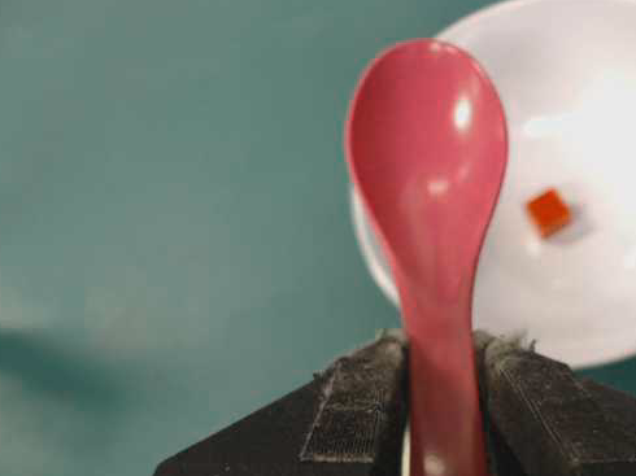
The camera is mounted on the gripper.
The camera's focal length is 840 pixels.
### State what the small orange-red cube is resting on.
The small orange-red cube is resting on a white dish.

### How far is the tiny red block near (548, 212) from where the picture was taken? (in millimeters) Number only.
345

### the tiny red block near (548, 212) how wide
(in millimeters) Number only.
15

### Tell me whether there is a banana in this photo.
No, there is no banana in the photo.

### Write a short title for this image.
Gripper view over a tabletop

